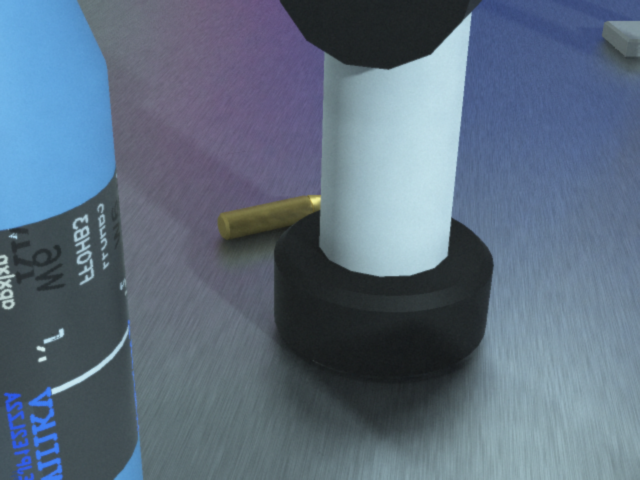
Prompt: Estimate the distance that separates point x=415, y=364 and point x=59, y=318. In mm, please. Return JSON.
Response: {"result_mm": 160}

Prompt: Is point x=352, y=11 more in the foreground than point x=415, y=364? Return JSON.
Response: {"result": true}

Prompt: How far back from the lens is point x=59, y=441 (mm)? Return JSON.
Response: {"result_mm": 207}

Prompt: Say the depth of point x=142, y=454. In mm, please. Return JSON.
Response: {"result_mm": 293}

Prompt: distance from camera to point x=59, y=318 (mm)? Return JSON.
Response: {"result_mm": 194}

